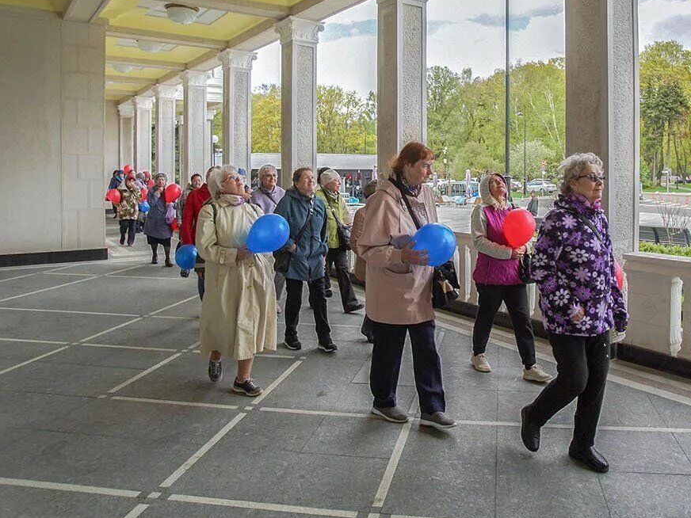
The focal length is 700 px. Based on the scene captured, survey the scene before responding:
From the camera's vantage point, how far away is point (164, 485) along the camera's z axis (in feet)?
11.9

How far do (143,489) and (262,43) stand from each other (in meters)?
12.9

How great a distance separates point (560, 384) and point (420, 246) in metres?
1.07

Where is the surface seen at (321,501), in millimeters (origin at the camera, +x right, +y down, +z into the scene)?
(-106, 1148, 3356)

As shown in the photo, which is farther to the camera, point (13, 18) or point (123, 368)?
point (13, 18)

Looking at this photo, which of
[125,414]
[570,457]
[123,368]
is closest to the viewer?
[570,457]

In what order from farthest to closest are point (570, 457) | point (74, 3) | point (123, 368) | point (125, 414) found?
point (74, 3)
point (123, 368)
point (125, 414)
point (570, 457)

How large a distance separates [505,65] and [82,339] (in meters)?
6.01

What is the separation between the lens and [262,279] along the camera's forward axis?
200 inches

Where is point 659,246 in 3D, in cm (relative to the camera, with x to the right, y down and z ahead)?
(295, -12, 629)

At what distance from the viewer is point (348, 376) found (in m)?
5.57

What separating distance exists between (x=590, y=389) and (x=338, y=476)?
140cm

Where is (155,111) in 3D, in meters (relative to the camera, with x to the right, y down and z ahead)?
(-5.77, -4.56, 22.57)

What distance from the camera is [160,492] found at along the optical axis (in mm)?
3532

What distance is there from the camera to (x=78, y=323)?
781 centimetres

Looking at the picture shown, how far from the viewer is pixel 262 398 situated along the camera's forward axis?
504 cm

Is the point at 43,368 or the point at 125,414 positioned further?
the point at 43,368

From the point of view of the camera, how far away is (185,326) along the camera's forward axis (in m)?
7.60

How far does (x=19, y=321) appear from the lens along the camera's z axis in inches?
313

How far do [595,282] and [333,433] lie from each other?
1.83m

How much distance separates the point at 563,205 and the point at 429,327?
1150 mm

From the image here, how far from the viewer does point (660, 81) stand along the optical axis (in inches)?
246

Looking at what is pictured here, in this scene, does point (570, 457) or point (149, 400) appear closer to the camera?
point (570, 457)
